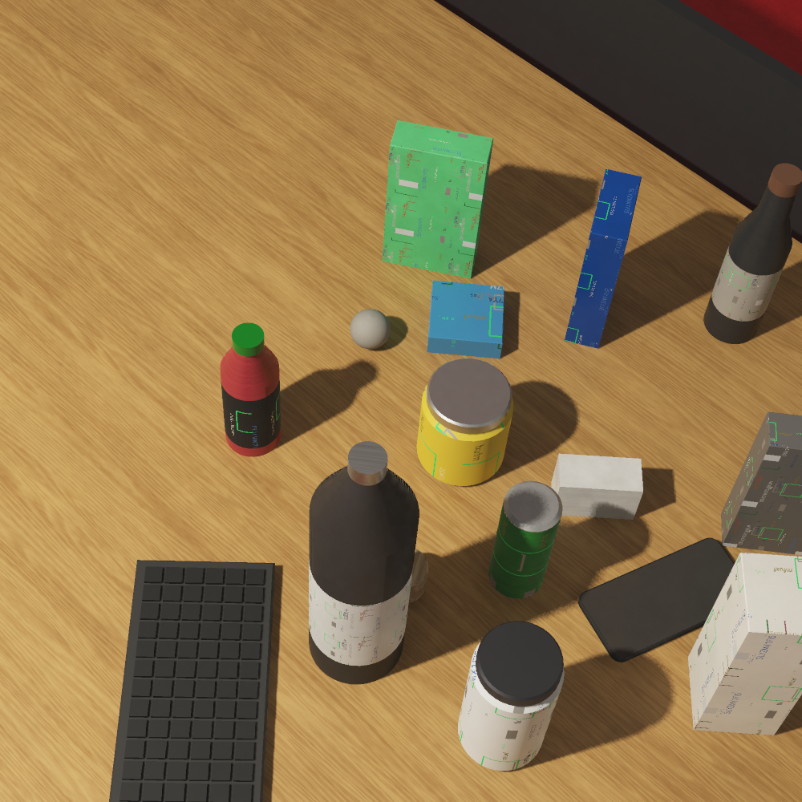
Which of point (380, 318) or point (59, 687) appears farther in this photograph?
point (380, 318)

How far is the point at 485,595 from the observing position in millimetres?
1364

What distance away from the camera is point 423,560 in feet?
4.406

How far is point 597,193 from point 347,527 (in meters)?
0.722

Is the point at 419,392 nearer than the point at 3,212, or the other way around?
the point at 419,392

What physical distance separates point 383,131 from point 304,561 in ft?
1.953

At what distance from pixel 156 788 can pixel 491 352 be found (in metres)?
0.574

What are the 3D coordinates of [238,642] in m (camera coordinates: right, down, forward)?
(-0.148, 0.220, 1.307)

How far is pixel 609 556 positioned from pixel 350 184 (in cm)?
55.4

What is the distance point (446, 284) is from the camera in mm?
1550

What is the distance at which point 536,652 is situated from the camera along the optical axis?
1.166 meters

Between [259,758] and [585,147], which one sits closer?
[259,758]

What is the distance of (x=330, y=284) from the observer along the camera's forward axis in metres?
1.577

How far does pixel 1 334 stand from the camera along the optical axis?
151.3 cm

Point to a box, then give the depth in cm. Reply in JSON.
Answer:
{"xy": [750, 649], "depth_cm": 115.8}

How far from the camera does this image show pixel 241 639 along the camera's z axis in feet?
4.293

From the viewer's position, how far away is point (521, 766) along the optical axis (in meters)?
1.259

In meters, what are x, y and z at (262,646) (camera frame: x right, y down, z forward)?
(-0.126, 0.224, 1.306)
